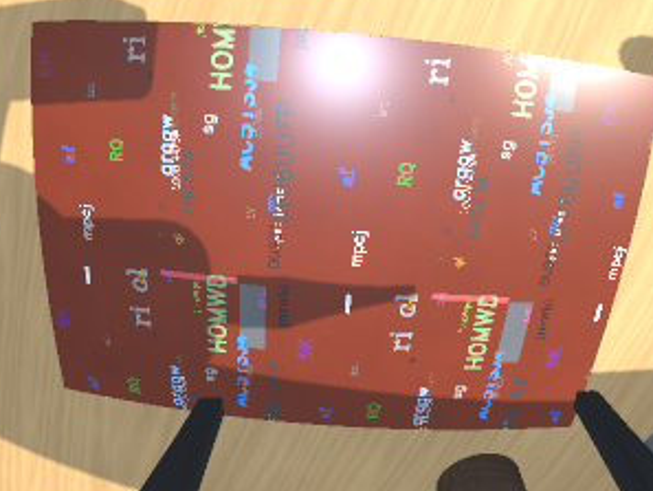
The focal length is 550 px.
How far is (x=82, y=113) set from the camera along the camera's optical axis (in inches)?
5.63

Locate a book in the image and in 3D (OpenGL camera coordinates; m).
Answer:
(333, 221), at (0.002, 0.007, -0.153)

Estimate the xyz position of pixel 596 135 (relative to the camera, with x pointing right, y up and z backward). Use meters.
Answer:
(0.077, 0.030, -0.141)

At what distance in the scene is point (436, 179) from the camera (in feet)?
0.484

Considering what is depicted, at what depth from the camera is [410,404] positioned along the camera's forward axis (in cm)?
17.8

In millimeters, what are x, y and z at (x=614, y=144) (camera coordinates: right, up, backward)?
(84, 28, -142)

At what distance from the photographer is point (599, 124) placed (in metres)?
0.140

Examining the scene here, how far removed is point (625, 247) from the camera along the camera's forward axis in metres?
0.154

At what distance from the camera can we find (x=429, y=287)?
160 mm

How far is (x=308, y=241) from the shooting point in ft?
0.511

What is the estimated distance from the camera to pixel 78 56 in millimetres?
137
